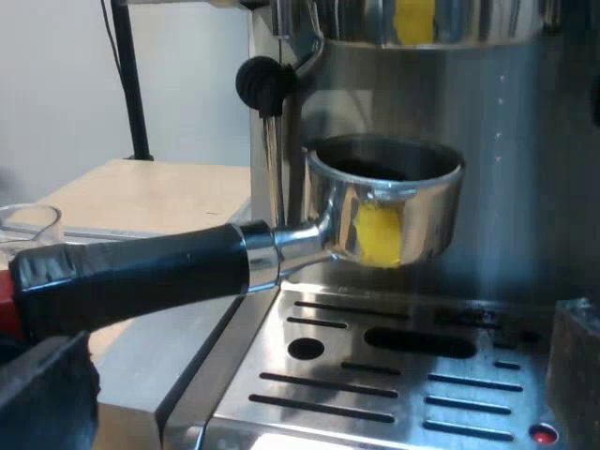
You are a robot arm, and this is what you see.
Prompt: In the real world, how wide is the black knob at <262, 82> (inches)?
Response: 1 in

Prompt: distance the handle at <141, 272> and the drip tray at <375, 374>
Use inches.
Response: 5 in

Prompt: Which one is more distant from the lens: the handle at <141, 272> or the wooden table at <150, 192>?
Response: The wooden table

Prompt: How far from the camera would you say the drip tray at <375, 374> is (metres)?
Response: 0.28 m

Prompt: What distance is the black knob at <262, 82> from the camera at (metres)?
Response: 0.29 m

